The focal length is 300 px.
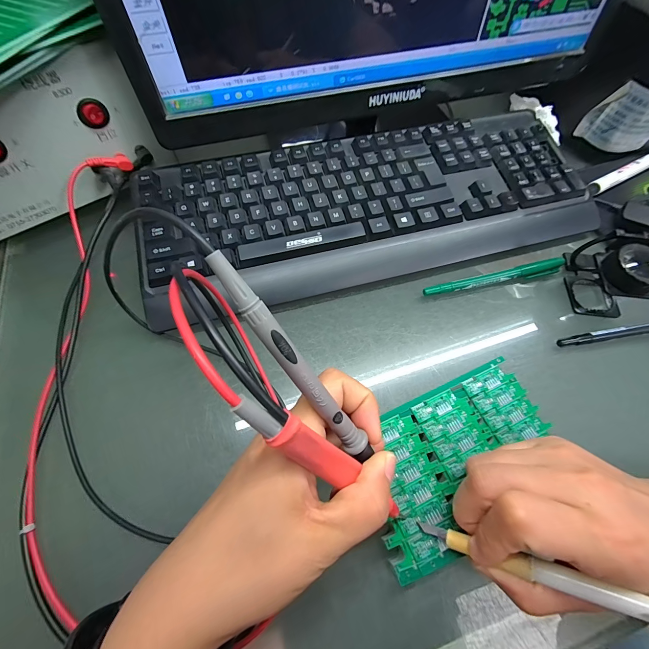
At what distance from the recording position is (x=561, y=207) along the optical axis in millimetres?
306

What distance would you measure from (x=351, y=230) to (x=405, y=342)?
10.9 centimetres

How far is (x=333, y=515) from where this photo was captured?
12.8 cm

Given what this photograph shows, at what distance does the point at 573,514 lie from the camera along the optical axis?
0.438ft

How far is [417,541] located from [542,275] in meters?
0.257

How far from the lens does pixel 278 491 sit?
0.121 meters

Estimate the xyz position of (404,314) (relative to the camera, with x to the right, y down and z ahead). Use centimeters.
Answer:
(7.1, -0.8, 27.0)

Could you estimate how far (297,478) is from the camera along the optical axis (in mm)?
126

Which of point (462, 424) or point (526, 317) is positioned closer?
point (462, 424)

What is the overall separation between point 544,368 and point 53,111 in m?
0.448

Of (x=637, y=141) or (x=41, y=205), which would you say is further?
(x=637, y=141)

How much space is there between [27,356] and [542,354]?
17.10 inches

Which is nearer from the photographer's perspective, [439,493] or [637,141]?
[439,493]

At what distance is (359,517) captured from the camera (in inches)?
5.04

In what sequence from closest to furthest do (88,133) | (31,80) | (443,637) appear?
(443,637) < (31,80) < (88,133)

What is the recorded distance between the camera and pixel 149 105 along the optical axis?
9.54 inches

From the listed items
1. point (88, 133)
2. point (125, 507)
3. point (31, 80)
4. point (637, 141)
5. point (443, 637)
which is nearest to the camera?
point (443, 637)

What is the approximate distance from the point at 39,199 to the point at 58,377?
0.172 m

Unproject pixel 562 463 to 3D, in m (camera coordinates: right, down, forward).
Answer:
(0.122, 0.071, 0.156)

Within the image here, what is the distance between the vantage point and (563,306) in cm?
28.1

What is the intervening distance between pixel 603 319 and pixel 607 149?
0.768 feet

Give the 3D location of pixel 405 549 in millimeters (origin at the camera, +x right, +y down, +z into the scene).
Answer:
(48, 132, 179)

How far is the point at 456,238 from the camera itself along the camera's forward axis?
0.290 metres
